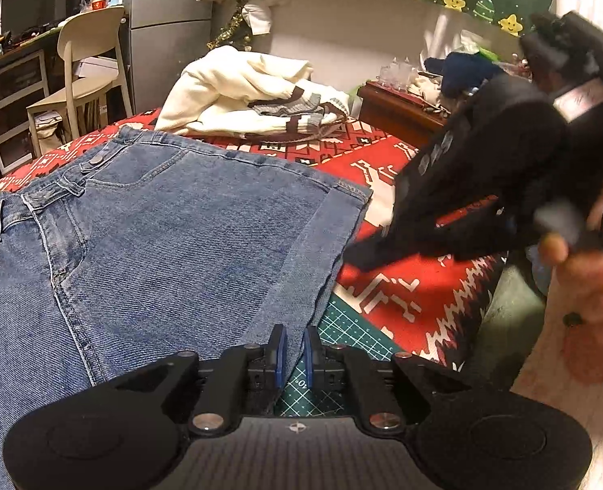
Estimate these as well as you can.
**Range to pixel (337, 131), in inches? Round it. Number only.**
17

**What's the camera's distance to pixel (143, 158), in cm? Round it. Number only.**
29

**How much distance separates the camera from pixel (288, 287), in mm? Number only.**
195

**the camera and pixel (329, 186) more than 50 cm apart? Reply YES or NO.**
NO

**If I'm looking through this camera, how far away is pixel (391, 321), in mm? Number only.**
197

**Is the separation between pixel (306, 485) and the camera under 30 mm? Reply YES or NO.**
NO

